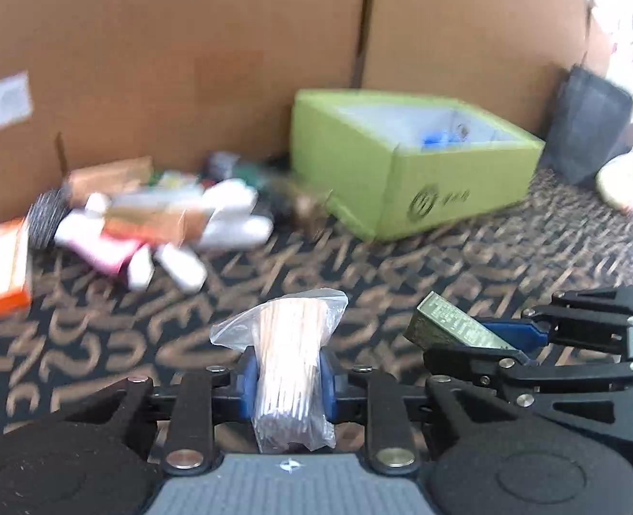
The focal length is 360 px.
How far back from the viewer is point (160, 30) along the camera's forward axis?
250mm

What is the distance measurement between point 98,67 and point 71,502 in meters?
0.33

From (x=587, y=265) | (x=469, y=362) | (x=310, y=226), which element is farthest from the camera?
(x=587, y=265)

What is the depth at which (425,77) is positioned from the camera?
431 mm

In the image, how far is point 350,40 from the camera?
0.36m

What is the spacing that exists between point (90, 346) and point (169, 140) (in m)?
0.22

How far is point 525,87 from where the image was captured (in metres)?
0.55

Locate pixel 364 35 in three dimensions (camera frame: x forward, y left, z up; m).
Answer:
(0.359, -0.061, 0.260)

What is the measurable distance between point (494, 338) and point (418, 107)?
0.36 m

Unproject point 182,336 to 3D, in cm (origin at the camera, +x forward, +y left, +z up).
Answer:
(20.6, 8.2, -4.8)

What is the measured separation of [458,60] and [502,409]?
51.5 centimetres

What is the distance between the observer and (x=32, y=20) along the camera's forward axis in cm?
17.4

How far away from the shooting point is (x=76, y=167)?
0.28 metres

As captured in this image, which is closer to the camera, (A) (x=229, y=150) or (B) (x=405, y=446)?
(B) (x=405, y=446)

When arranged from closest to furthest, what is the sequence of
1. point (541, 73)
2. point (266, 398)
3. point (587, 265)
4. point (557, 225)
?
point (266, 398) → point (587, 265) → point (557, 225) → point (541, 73)

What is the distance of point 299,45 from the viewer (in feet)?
1.09

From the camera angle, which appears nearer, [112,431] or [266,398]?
[112,431]

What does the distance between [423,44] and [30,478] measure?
519 millimetres

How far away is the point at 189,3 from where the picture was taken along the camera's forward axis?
0.25 m

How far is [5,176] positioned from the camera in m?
0.23

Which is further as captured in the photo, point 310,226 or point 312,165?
point 312,165

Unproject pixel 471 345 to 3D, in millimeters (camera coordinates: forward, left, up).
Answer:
(162, -77, -43)

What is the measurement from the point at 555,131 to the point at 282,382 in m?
0.76
